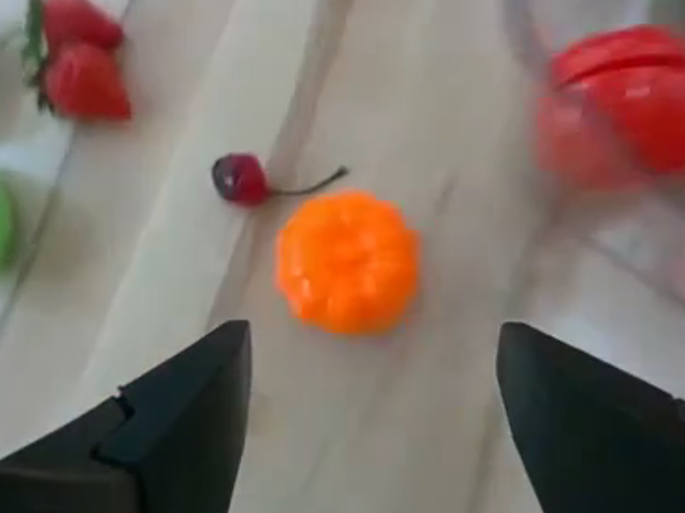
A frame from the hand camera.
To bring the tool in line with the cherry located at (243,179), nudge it left.
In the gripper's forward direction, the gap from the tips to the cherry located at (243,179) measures 13 centimetres.
